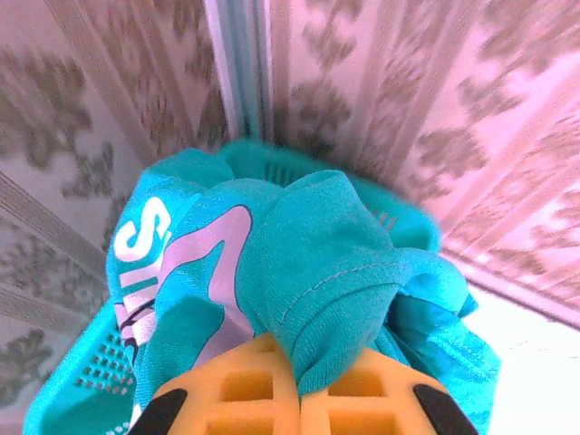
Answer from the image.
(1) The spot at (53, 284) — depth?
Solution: 26.0 centimeters
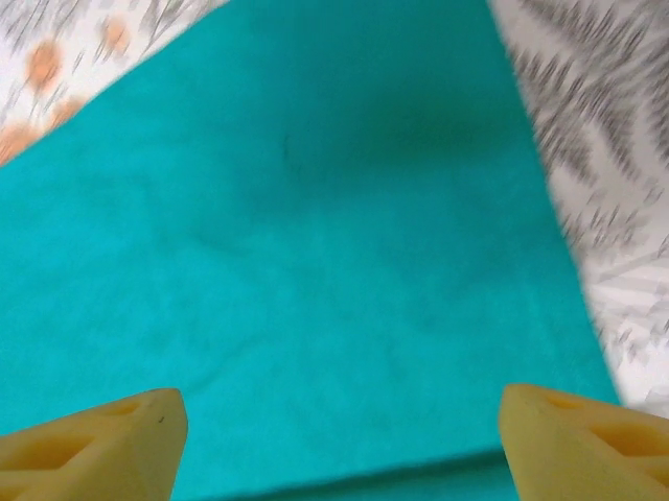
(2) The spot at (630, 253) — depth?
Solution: 13.8 centimeters
